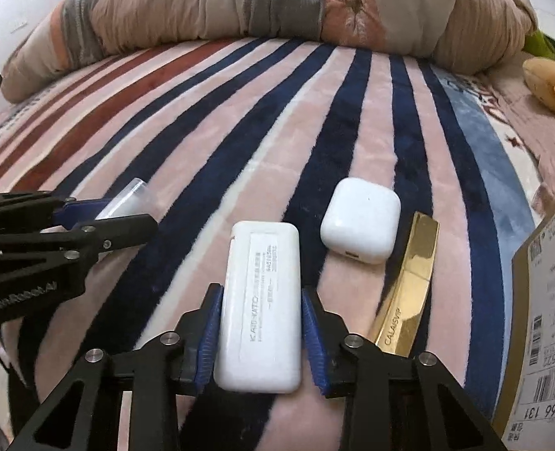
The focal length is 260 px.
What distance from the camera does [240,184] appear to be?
0.553ft

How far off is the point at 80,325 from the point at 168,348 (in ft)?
0.29

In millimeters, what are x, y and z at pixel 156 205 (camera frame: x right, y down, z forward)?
(-81, -14, 158)

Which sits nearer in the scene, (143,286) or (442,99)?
(143,286)

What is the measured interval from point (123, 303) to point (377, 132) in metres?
0.24

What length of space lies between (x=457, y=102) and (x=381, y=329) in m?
0.36

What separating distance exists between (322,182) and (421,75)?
14.28 inches

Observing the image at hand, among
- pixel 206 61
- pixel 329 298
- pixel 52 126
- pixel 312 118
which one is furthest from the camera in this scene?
pixel 206 61

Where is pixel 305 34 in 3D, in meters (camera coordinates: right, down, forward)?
(0.066, -0.387, 0.410)

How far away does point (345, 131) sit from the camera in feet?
0.68

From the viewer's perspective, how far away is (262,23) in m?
0.40

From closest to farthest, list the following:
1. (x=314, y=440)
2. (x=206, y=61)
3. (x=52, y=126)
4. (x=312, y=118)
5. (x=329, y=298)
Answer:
(x=314, y=440), (x=329, y=298), (x=312, y=118), (x=52, y=126), (x=206, y=61)

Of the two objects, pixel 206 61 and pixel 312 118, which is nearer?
pixel 312 118

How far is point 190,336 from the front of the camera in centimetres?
7.8

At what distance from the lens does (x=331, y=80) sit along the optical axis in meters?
0.28

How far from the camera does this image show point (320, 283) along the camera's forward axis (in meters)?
0.13

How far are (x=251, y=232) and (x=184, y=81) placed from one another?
0.942 feet

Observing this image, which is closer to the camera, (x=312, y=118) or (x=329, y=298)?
(x=329, y=298)

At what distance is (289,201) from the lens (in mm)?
159

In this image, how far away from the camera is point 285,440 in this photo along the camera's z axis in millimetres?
80

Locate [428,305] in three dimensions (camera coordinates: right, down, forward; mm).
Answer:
(83, 43, 116)

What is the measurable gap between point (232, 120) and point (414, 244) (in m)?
0.18

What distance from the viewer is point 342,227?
127 millimetres
